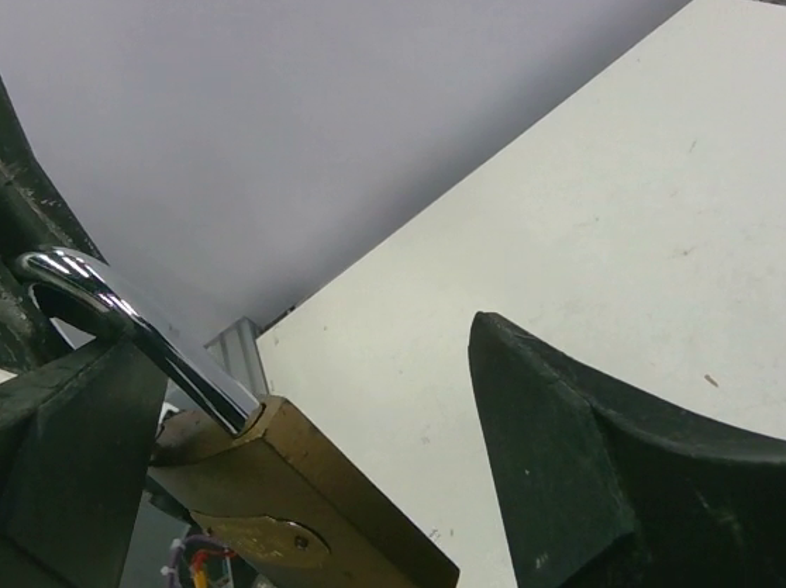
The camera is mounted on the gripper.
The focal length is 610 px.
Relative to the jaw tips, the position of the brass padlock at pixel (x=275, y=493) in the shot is lower.
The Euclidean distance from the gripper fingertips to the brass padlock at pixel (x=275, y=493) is 4.6 cm.
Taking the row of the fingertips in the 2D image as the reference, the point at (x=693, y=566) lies below it.
